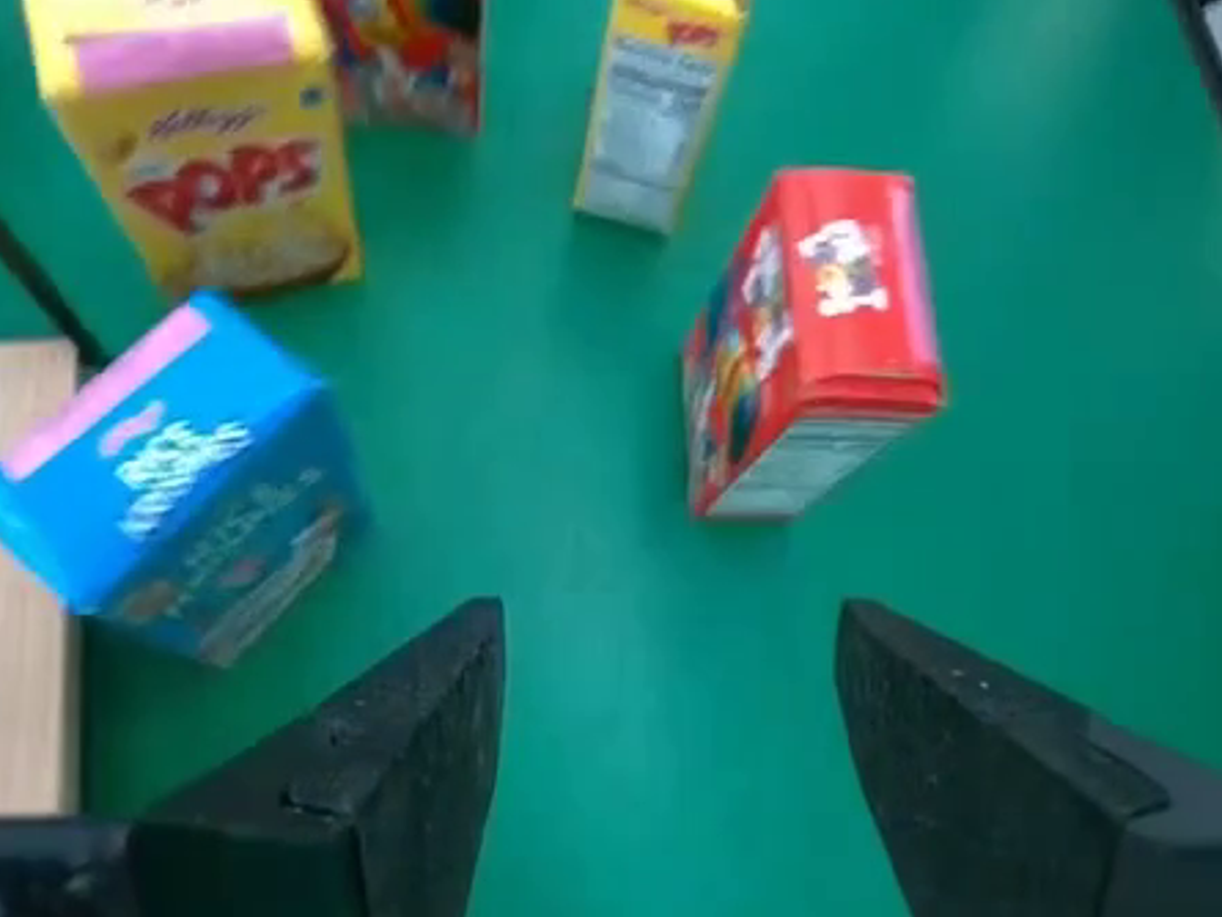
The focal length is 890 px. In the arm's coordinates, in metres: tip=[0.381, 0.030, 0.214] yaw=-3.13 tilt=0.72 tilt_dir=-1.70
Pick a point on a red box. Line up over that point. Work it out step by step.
Red box: pixel (814, 377)
Where the gripper would land: (548, 755)
Error right in the image ≈ 0.060 m
Error up in the image ≈ 0.087 m
Image right, in the arm's axes = (cos(yaw), sin(yaw)) = (cos(-3.13), sin(-3.13)) = (-1.000, -0.012)
Image up, in the arm's axes = (-sin(yaw), cos(yaw)) = (0.012, -1.000)
Move = error right × image right + error up × image up = 0.060 × (-1.000, -0.012) + 0.087 × (0.012, -1.000) = (-0.059, -0.088) m
New position = tip + move = (0.381, 0.030) + (-0.059, -0.088) = (0.322, -0.058) m
Length of the move = √((-0.059)² + (-0.088)²) = 0.106 m
Lined up before the move (within 0.02 m)? 0.106 ≥ 0.02, so no
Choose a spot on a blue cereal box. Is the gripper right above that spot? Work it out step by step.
Blue cereal box: pixel (174, 501)
Where the gripper would land: (548, 755)
Error right in the image ≈ -0.092 m
Error up in the image ≈ 0.044 m
Image right, in the arm's axes = (cos(yaw), sin(yaw)) = (cos(-3.13), sin(-3.13)) = (-1.000, -0.012)
Image up, in the arm's axes = (-sin(yaw), cos(yaw)) = (0.012, -1.000)
Move = error right × image right + error up × image up = -0.092 × (-1.000, -0.012) + 0.044 × (0.012, -1.000) = (0.093, -0.043) m
New position = tip + move = (0.381, 0.030) + (0.093, -0.043) = (0.474, -0.013) m
Length of the move = √(0.093² + (-0.043)²) = 0.102 m
Lined up (within 0.02 m)? 0.102 ≥ 0.02, so no
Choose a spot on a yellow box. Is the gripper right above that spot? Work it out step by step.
Yellow box: pixel (185, 75)
Where the gripper would land: (548, 755)
Error right in the image ≈ -0.107 m
Error up in the image ≈ 0.161 m
Image right, in the arm's axes = (cos(yaw), sin(yaw)) = (cos(-3.13), sin(-3.13)) = (-1.000, -0.012)
Image up, in the arm's axes = (-sin(yaw), cos(yaw)) = (0.012, -1.000)
Move = error right × image right + error up × image up = -0.107 × (-1.000, -0.012) + 0.161 × (0.012, -1.000) = (0.109, -0.160) m
New position = tip + move = (0.381, 0.030) + (0.109, -0.160) = (0.490, -0.130) m
Length of the move = √(0.109² + (-0.160)²) = 0.194 m
Lined up (within 0.02 m)? 0.194 ≥ 0.02, so no
